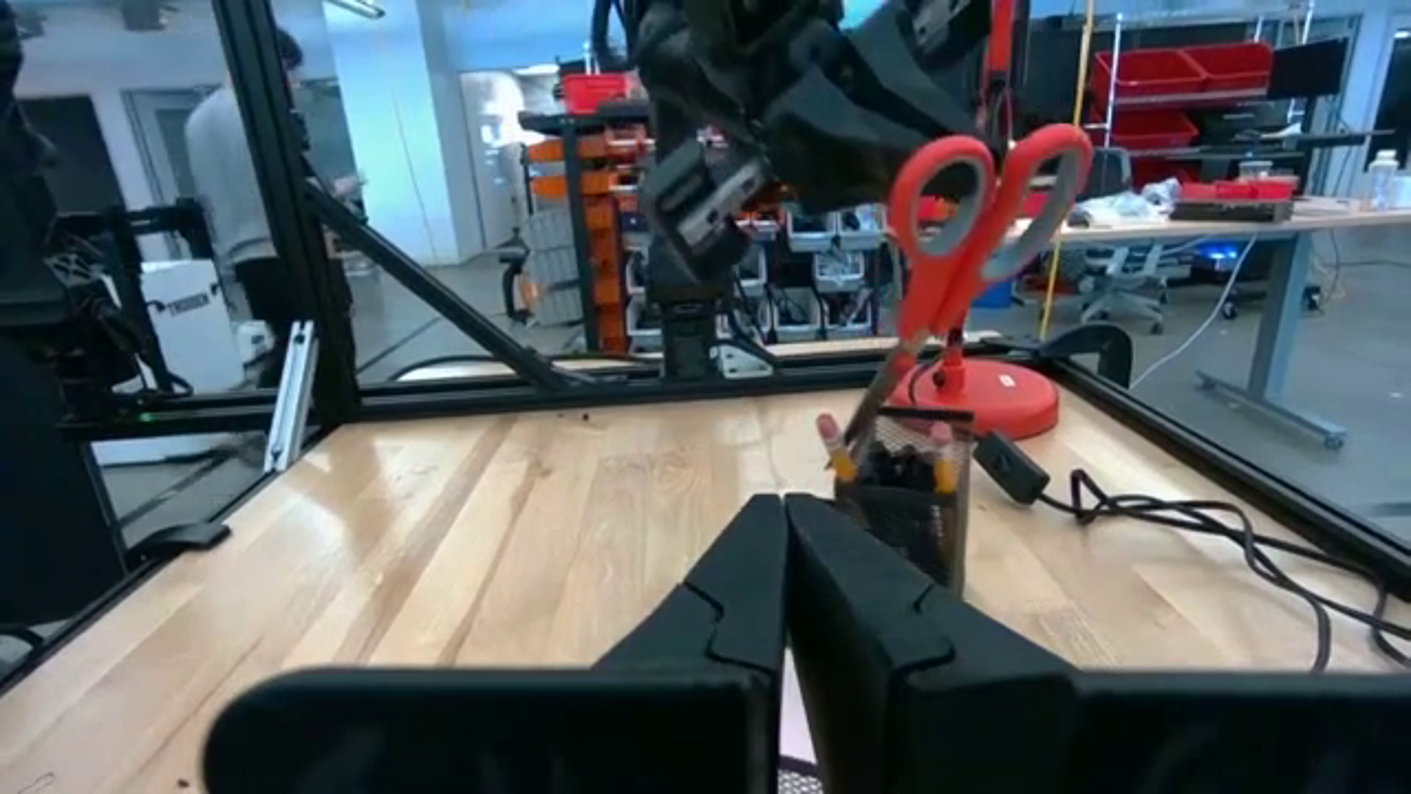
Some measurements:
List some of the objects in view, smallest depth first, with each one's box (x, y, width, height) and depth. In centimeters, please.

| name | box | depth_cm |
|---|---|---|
| red round base | [891, 360, 167, 79] | 59.5 |
| white plastic bottle | [1362, 150, 38, 62] | 222.5 |
| clear plastic bin | [825, 289, 48, 51] | 228.9 |
| clear plastic bin | [769, 289, 53, 55] | 229.6 |
| orange storage bin | [525, 135, 86, 28] | 237.3 |
| red storage bin | [1184, 42, 88, 51] | 361.5 |
| red storage bin | [1089, 49, 117, 57] | 367.0 |
| red storage bin | [1089, 110, 110, 42] | 370.5 |

